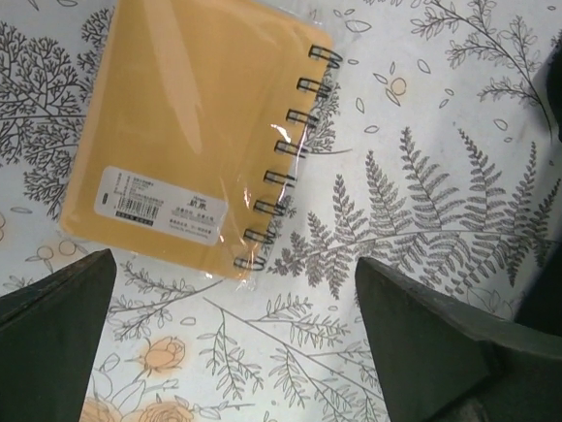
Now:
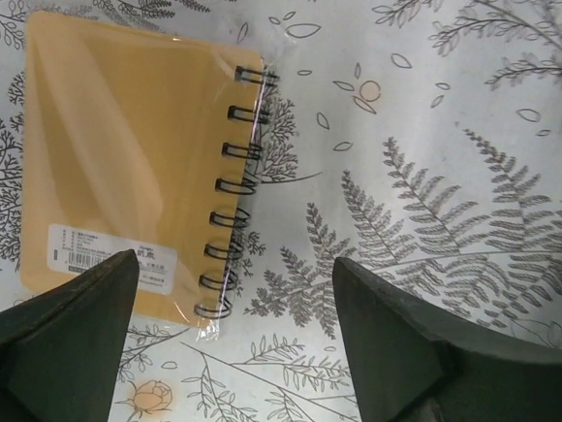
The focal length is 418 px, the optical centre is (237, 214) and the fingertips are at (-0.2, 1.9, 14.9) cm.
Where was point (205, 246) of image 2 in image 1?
[255, 202]
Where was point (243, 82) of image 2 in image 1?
[314, 58]
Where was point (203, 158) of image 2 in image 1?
[270, 120]
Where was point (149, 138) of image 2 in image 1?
[224, 94]
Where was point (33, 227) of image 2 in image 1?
[87, 167]
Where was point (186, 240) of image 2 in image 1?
[239, 194]
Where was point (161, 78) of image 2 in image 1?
[244, 41]
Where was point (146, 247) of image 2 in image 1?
[200, 198]
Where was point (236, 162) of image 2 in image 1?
[297, 127]
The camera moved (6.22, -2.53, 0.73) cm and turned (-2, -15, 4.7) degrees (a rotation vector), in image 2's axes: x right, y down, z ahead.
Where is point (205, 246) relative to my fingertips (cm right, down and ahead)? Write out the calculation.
Match in image 1: (255, 202)
Lens distortion: small
Without the rotation = (255, 202) rotated by (2, 15, -4.7) degrees = (367, 180)
Disparity in x = 367 − 205 = 162 px
Pixels from centre = 367 − 237 = 130 px
Depth = (focal length × move right − pixels from centre × move ahead) / disparity = (418 × 6.22 − 130 × 0.73) / 162 = (2599.96 − 94.9) / 162 = 2505.06 / 162 = 15.5 cm
Right of the camera = (x − centre x) × depth / focal length = (205 − 237) × 15.5 / 418 = -1.2 cm
Down from the camera = (y − centre y) × depth / focal length = (246 − 214) × 15.5 / 418 = 1.2 cm
From the fingertips = (right, down, depth) − fingertips = (-1.2, 1.2, 15.5) − (-0.2, 1.9, 14.9) = (-1.0, -0.7, 0.6) cm
Is that point where the fingertips would close? maybe
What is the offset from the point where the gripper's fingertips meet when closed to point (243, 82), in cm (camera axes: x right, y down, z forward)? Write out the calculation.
Match in image 1: (314, 58)
Lens distortion: small
Without the rotation = (314, 58) rotated by (2, 15, -4.7) degrees = (422, 16)
Disparity in x = 422 − 243 = 179 px
Pixels from centre = 422 − 237 = 185 px
Depth = (focal length × move right − pixels from centre × move ahead) / disparity = (418 × 6.22 − 185 × 0.73) / 179 = (2599.96 − 135.05) / 179 = 2464.91 / 179 = 13.8 cm
Right of the camera = (x − centre x) × depth / focal length = (243 − 237) × 13.8 / 418 = 0.2 cm
Down from the camera = (y − centre y) × depth / focal length = (82 − 214) × 13.8 / 418 = -4.4 cm
From the fingertips = (right, down, depth) − fingertips = (0.2, -4.4, 13.8) − (-0.2, 1.9, 14.9) = (0.4, -6.3, -1.1) cm
Is that point where the fingertips would close? no
